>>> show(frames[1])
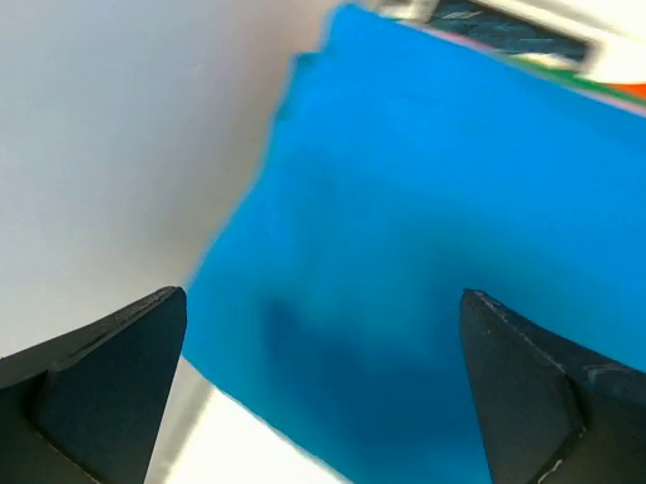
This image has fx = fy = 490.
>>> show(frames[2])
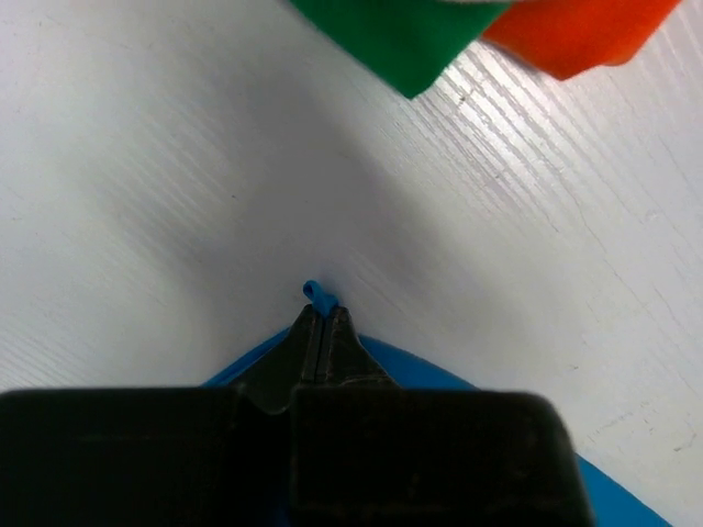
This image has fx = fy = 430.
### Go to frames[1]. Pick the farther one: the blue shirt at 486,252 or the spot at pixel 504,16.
The farther one is the spot at pixel 504,16.

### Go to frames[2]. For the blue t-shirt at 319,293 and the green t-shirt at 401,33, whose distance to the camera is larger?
The blue t-shirt, by depth.

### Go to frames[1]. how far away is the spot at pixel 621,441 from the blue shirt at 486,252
The distance is about 155 millimeters.

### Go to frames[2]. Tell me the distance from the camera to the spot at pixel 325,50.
About 117 millimeters from the camera.

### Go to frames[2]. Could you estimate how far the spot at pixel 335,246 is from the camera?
It's 142 millimeters away.

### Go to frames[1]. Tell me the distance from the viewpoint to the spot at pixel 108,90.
210 millimeters.

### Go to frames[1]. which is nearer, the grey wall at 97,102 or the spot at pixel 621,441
That's the spot at pixel 621,441.

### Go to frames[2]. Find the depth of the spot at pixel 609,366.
It's about 160 millimeters away.

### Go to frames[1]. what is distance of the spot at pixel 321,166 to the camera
Somewhere near 244 millimeters.

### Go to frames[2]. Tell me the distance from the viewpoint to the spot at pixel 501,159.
128 millimeters from the camera.

